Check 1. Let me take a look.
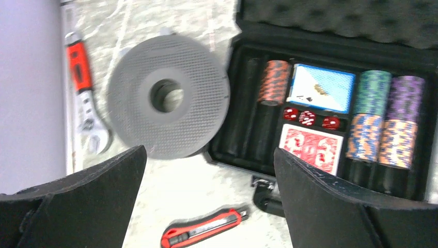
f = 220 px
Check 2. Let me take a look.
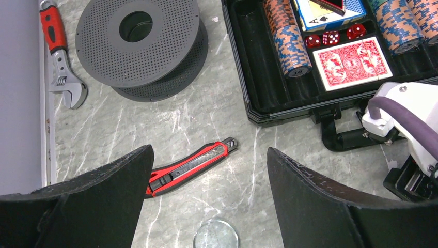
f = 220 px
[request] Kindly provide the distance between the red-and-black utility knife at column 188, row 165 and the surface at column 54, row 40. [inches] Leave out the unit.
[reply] 14.0
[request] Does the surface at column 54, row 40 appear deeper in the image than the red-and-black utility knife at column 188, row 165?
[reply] Yep.
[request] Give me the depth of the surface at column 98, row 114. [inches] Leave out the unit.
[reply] 15.2
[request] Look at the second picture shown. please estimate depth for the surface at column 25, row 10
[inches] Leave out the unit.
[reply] 18.6
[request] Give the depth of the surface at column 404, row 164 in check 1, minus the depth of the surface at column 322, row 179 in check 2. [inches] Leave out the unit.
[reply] 8.7
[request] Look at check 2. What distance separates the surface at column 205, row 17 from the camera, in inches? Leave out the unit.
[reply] 15.7
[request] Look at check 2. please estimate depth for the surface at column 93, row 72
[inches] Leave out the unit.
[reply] 12.9
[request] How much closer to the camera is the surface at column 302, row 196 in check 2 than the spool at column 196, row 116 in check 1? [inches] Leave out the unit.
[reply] 9.9
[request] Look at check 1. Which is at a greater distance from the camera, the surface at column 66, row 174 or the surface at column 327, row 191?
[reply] surface at column 66, row 174
